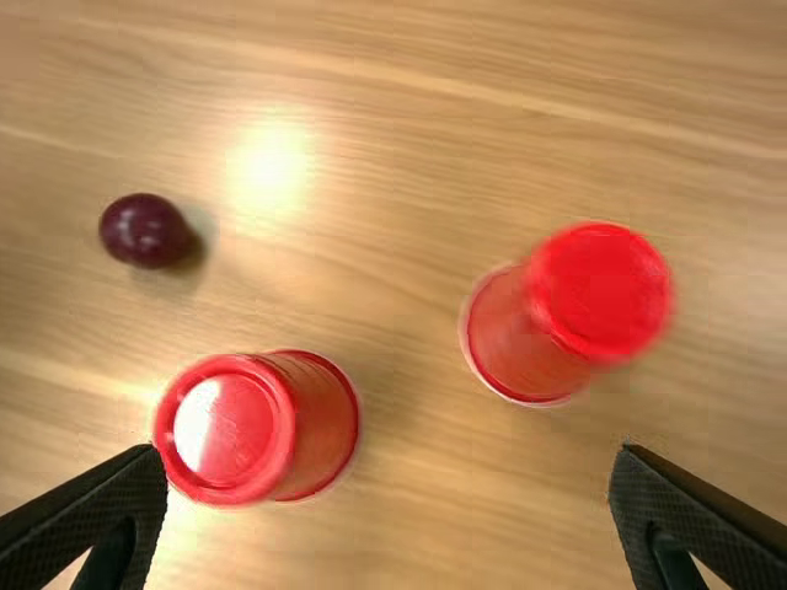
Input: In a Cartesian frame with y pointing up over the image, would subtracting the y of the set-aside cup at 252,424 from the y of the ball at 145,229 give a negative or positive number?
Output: Positive
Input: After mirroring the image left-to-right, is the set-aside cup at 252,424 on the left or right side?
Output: Right
